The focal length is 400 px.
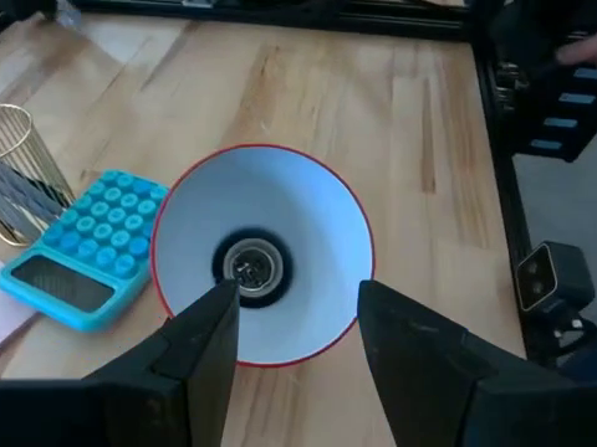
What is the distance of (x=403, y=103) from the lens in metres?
0.509

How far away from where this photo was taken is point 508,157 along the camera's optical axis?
1.481 ft

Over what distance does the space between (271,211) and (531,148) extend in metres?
0.620

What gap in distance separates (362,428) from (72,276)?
24.8 centimetres

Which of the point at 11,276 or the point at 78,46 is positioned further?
the point at 78,46

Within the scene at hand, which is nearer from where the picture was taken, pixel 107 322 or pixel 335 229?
pixel 335 229

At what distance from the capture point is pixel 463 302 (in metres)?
0.340

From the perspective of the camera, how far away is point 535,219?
0.396 meters

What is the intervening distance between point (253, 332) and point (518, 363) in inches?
6.83

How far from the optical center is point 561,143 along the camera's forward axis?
688 mm

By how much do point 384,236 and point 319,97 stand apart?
22.3 cm

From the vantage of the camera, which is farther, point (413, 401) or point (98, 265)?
point (98, 265)

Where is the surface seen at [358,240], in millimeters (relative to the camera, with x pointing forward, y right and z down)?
(229, 33, 9)

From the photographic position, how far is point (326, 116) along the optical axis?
48.8 centimetres

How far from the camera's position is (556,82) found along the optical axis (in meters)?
0.617

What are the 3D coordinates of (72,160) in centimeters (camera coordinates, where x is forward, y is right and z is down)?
(42.2, -24.9, -6.9)

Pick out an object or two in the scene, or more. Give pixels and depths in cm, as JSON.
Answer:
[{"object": "red-rimmed white lamp shade", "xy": [304, 205], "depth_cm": 24.3}]

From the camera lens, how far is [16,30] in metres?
0.599
